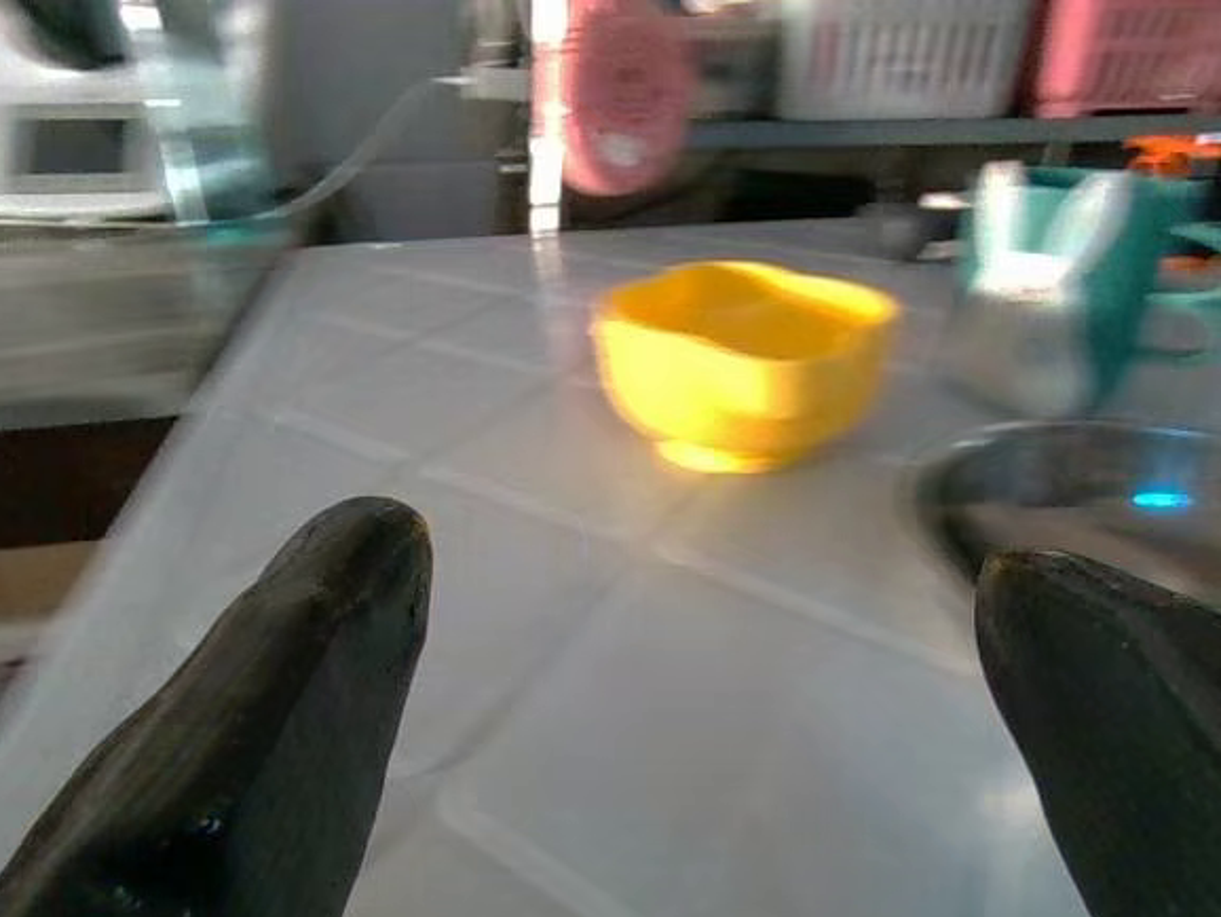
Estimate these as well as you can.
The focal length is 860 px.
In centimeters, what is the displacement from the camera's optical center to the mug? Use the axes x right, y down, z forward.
(18.3, -8.4, 33.0)
